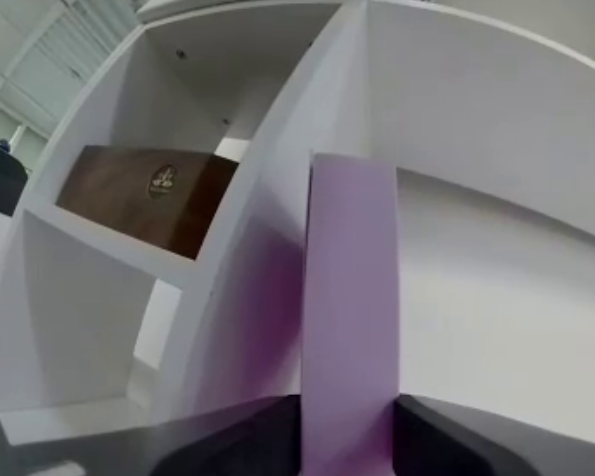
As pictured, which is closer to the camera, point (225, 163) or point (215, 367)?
point (215, 367)

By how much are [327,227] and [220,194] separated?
11.7 centimetres

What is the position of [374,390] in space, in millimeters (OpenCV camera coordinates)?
(28, 58, 86)

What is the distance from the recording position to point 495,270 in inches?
12.52

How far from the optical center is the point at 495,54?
165 mm

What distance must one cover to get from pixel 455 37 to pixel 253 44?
200 millimetres

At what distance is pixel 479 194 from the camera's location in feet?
1.18

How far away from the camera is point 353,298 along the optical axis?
9.8 cm

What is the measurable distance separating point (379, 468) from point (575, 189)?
39.6 centimetres

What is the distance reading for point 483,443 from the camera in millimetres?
41

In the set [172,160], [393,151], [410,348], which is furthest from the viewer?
[393,151]

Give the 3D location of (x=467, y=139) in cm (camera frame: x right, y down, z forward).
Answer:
(19.9, -12.6, 26.8)

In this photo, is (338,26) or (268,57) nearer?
(338,26)

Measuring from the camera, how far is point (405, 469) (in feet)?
0.22

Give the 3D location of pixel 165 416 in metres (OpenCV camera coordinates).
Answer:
(-0.066, 0.080, 0.104)

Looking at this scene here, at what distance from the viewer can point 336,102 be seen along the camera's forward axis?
193 millimetres

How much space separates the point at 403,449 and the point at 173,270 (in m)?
0.13

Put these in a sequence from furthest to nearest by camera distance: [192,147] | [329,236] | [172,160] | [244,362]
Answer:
[192,147]
[172,160]
[244,362]
[329,236]

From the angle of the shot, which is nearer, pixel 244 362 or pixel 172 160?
pixel 244 362

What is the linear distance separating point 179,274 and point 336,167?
0.299 feet

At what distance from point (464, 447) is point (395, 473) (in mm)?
52

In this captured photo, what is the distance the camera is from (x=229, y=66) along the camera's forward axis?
30.2 centimetres

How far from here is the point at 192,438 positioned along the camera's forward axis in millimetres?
56
